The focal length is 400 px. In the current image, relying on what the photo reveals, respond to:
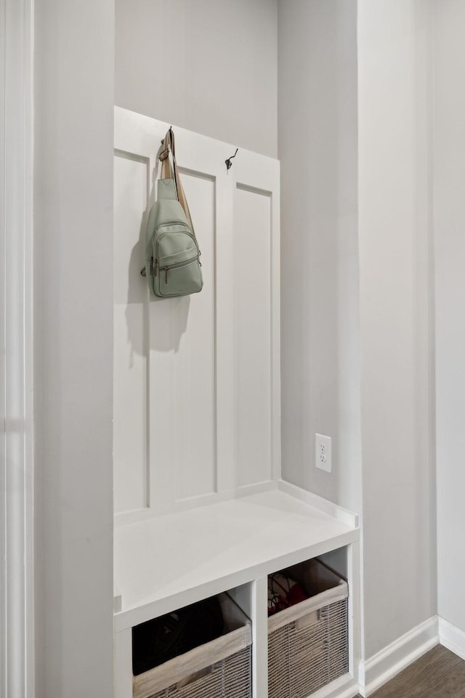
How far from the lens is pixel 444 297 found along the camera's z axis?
1.50 m

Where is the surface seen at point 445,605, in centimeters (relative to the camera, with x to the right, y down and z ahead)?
(80, 96, 149)

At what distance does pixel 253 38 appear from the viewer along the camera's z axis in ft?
5.34

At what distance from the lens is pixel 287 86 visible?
1.63 meters

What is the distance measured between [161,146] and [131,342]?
681mm

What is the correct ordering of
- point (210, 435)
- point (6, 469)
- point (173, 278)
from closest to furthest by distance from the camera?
point (6, 469), point (173, 278), point (210, 435)

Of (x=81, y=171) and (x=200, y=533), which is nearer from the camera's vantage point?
(x=81, y=171)

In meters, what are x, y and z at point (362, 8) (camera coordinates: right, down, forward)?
(0.44, -1.14, 1.32)

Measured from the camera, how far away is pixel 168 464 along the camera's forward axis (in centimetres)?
139

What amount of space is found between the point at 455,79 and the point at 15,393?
1778 mm

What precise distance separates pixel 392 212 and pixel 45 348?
122cm

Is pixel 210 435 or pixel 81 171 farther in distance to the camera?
pixel 210 435

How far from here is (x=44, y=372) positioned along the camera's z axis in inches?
31.7

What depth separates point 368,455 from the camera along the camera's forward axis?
4.30ft

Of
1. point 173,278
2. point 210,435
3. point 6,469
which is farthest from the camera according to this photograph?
point 210,435

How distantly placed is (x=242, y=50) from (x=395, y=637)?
7.47 feet

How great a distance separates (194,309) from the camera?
1.46 m

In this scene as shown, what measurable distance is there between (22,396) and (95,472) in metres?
0.22

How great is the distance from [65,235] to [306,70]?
127 cm

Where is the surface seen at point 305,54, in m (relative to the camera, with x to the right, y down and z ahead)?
(0.28, -1.14, 1.53)

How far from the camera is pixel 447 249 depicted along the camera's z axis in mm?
1490

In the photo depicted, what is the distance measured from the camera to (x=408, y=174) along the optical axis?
1.46 meters

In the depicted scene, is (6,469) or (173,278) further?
(173,278)
